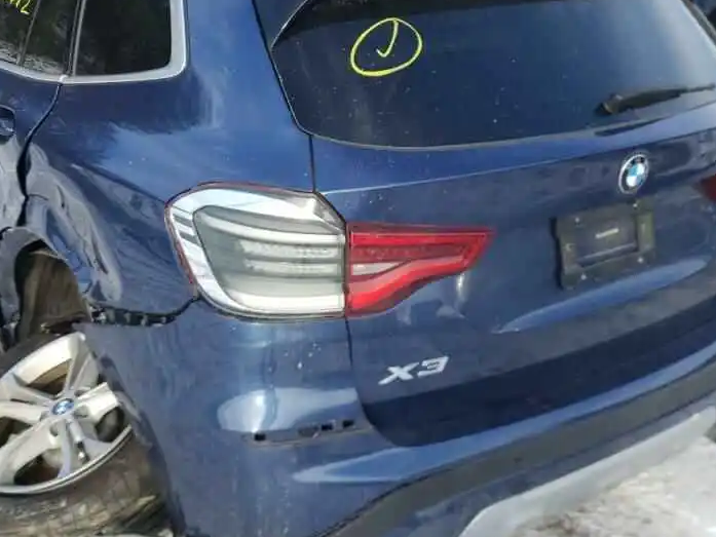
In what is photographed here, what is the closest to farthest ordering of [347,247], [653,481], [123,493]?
[347,247] < [123,493] < [653,481]

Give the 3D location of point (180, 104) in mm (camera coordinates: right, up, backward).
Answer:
(-410, 379, -2428)

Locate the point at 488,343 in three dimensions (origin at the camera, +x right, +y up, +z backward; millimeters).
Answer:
(292, -168, -2438)

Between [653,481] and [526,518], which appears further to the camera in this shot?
[653,481]

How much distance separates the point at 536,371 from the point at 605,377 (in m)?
0.22

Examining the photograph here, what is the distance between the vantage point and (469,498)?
2457 mm

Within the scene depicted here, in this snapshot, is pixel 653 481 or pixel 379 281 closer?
pixel 379 281

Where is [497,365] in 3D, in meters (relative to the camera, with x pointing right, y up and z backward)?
(0.32, -0.22, -2.47)

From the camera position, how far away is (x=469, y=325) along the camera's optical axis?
7.85 feet

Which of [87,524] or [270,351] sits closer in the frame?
[270,351]

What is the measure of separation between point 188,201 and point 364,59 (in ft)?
1.66

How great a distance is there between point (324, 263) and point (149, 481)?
804 mm

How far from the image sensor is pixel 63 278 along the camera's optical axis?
2.98m

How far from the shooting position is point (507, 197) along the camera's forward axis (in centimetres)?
236

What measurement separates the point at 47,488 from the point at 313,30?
53.2 inches

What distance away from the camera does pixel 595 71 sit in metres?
2.65

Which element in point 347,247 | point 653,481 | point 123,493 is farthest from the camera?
point 653,481

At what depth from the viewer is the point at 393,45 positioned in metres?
2.40

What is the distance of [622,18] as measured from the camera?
2.81m

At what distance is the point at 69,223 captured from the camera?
106 inches

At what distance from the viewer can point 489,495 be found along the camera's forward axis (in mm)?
2489

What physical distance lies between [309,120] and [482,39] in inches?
20.1

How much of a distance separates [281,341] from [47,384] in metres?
1.20
